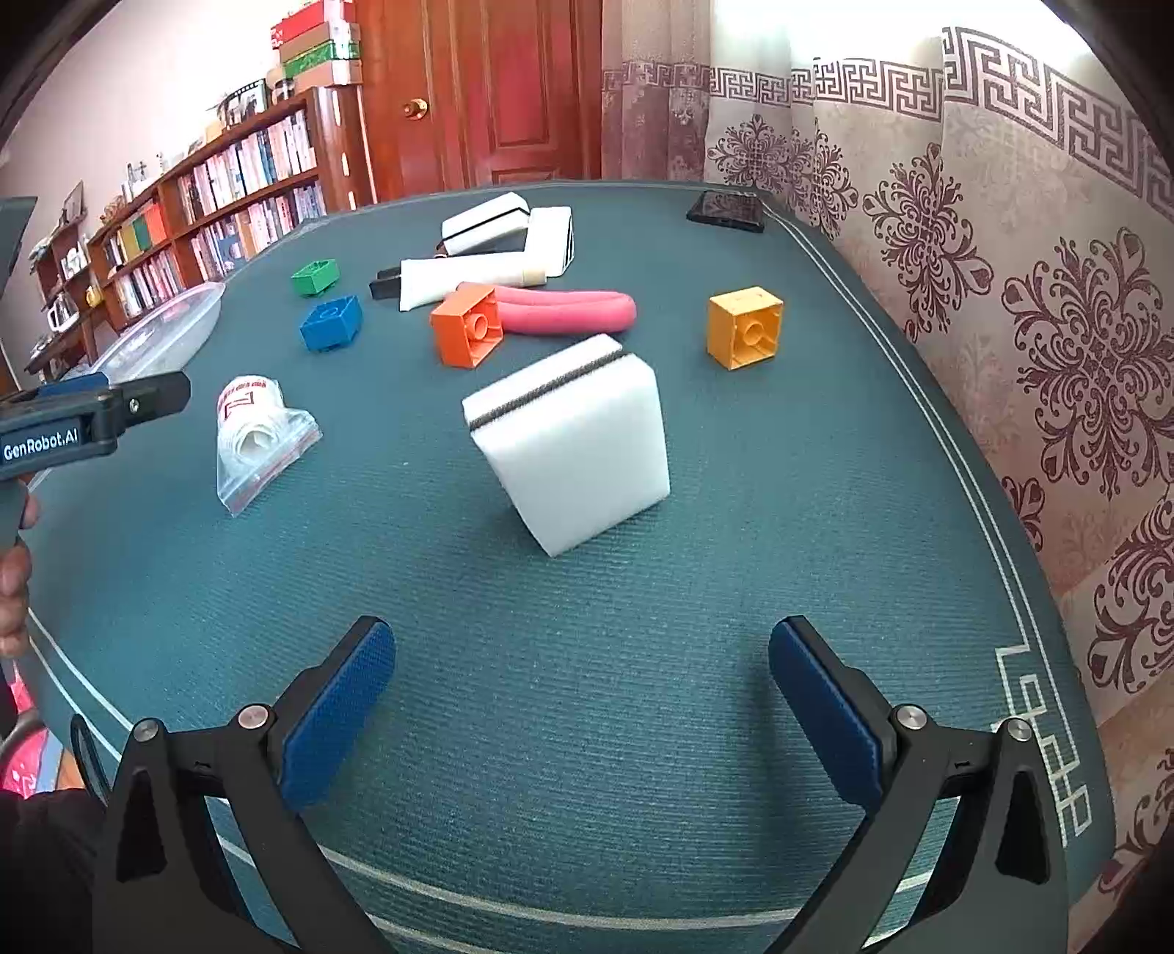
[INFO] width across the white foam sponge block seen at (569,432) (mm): 47
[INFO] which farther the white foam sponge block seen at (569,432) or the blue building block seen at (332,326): blue building block
